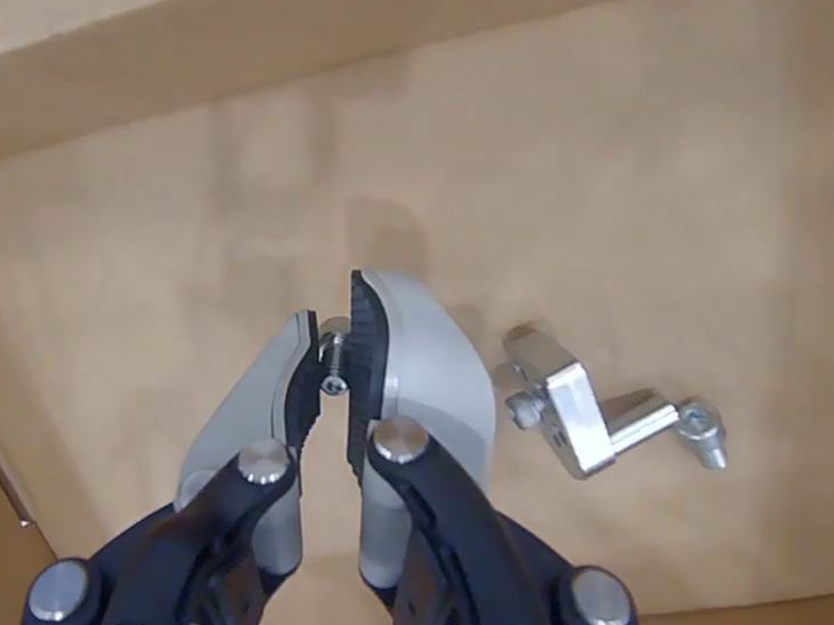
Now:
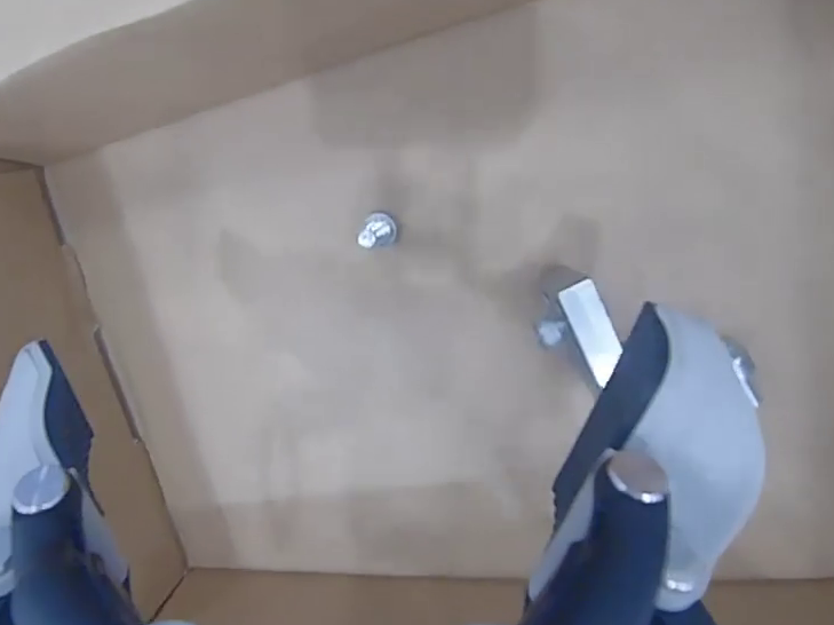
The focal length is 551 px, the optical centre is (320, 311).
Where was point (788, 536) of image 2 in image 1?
[730, 571]
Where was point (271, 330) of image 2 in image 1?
[190, 397]
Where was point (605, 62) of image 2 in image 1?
[595, 98]
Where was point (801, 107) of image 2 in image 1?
[797, 161]
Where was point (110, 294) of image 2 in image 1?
out of view
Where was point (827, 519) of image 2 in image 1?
[767, 554]
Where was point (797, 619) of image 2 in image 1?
out of view
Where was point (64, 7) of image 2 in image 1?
out of view
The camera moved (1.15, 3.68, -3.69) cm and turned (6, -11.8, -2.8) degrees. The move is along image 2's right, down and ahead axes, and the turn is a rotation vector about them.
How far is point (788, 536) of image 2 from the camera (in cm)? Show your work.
Match in image 1: (730, 571)
Lens distortion: too large to triangulate
Depth by eye ≈ 17.4 cm
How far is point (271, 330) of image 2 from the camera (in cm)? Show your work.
Match in image 1: (190, 397)
Lens distortion: small
With the camera's turn undone = (190, 397) rotated by (-6, 11.8, 2.8) degrees = (299, 451)
Disparity in y = 451 - 330 = 121 px
Pixels from centre = 451 - 311 = 140 px
Depth = (focal length · move down - pixels from centre · move ahead) / disparity = (551 · 3.68 - 140 · (-3.69)) / 121 = (2027.68 - (-516.6)) / 121 = 2544.28 / 121 = 21.0 cm
